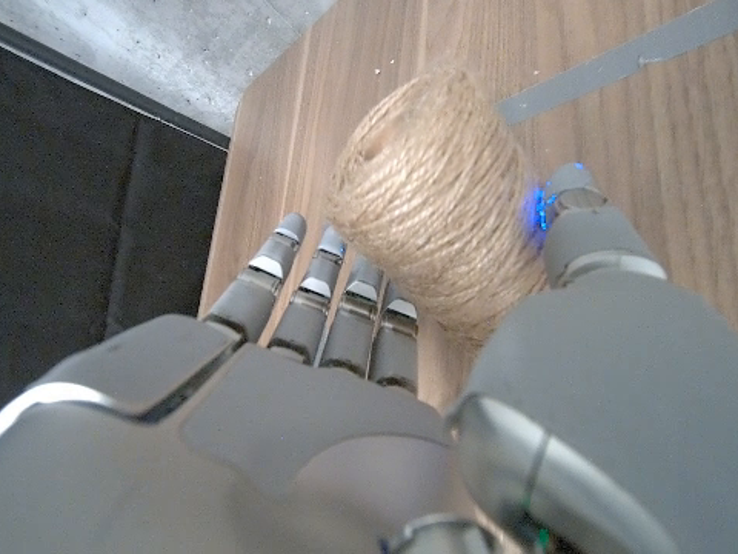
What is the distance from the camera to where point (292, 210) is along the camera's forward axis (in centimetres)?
35.2

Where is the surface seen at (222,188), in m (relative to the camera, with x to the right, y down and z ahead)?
(-0.212, -0.117, 0.494)

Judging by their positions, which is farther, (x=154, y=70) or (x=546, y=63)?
(x=154, y=70)

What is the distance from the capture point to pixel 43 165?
37.7 centimetres

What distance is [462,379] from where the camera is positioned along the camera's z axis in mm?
189

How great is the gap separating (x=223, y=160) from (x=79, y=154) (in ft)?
0.586

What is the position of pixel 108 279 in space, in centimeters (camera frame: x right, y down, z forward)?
(-30.9, 0.3, 40.1)

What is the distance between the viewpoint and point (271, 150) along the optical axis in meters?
0.414

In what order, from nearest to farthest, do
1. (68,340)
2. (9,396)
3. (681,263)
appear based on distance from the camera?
(681,263), (9,396), (68,340)

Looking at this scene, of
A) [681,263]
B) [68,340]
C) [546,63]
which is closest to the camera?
[681,263]

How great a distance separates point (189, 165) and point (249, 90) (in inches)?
5.30

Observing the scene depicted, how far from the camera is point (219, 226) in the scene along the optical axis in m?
0.470

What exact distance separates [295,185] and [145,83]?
14.33 inches

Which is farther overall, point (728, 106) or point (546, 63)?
point (546, 63)

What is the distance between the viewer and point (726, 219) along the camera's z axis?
0.136m

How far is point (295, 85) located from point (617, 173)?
35.8cm

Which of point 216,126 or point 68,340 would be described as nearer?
point 68,340

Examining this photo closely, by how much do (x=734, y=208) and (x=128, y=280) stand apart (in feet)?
1.705

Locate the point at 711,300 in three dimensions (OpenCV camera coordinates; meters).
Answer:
(0.132, 0.009, 0.133)

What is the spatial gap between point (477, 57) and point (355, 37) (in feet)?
0.526

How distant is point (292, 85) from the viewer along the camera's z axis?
0.417 m

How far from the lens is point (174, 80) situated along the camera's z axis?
517mm

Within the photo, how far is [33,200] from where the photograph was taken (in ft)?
1.199
